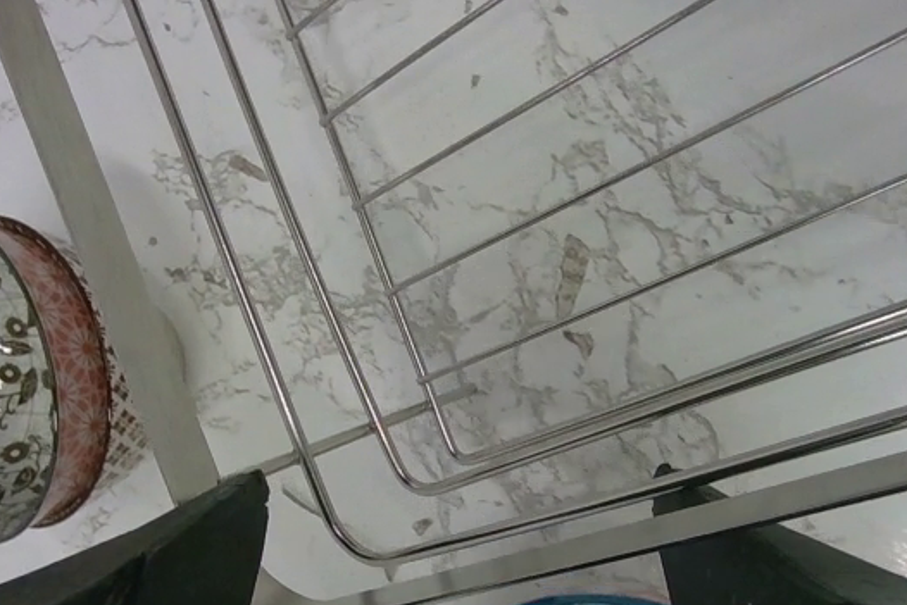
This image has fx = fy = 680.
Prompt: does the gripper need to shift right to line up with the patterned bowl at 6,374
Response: No

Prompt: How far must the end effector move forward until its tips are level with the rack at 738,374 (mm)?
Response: 50 millimeters

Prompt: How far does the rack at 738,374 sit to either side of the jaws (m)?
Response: 0.081 meters right

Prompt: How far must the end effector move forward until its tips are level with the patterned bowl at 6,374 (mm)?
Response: 109 millimeters

